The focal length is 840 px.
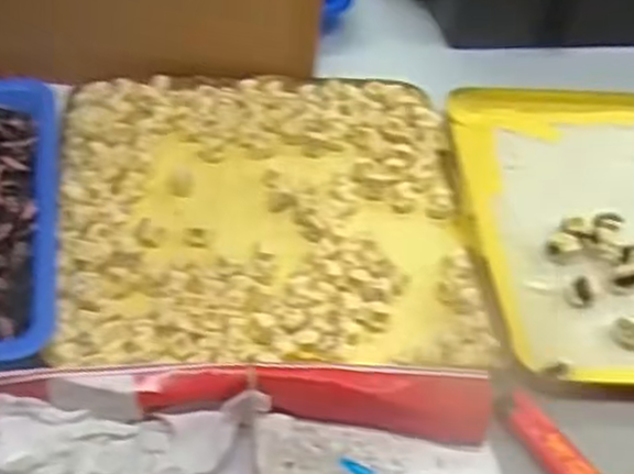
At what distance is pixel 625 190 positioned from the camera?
0.55 m

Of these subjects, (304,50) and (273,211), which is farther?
(304,50)

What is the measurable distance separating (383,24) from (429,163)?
185mm

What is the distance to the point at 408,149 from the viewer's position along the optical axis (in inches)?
21.08

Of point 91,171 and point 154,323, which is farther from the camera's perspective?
point 91,171

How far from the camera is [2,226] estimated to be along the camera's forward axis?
0.43m

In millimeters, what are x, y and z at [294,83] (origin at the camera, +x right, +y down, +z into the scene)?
(-15, -103, 561)

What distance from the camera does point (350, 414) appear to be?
15.38 inches

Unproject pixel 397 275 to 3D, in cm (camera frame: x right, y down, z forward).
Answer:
(4.4, 2.1, 46.6)

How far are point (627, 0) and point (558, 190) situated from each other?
0.685 ft

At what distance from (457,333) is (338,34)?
30.0cm

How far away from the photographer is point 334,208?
495 millimetres

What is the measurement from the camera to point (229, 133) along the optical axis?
53.2 cm

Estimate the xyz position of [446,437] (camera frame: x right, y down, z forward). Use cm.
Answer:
(6.0, 9.4, 39.6)

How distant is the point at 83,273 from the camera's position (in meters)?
0.42

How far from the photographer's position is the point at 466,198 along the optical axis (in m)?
0.51

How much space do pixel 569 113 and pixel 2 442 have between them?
43.1 cm

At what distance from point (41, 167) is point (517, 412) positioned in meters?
0.29

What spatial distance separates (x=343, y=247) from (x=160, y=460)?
0.535 feet

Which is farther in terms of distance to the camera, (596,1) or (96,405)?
(596,1)

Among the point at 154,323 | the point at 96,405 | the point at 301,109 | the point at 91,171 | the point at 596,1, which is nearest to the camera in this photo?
the point at 96,405

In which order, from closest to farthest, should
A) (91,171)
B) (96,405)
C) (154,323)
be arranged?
1. (96,405)
2. (154,323)
3. (91,171)

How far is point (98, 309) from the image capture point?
16.67 inches
